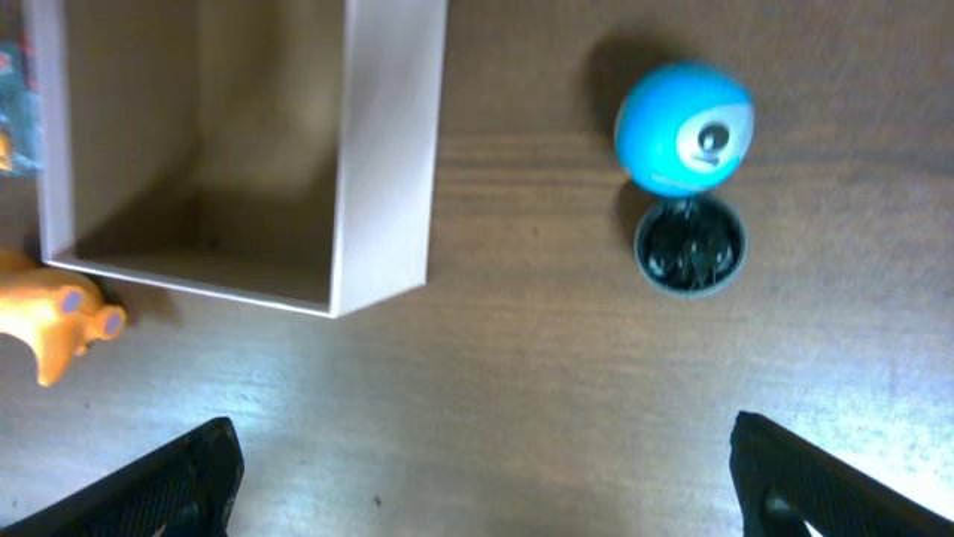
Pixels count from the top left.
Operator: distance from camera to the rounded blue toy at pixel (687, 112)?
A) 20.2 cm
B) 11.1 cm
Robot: A
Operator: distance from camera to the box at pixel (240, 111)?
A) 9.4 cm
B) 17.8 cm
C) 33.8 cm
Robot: C
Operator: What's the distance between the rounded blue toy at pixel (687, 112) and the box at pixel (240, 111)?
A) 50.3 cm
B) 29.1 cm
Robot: B
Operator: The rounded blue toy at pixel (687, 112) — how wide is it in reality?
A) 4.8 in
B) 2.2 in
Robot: B
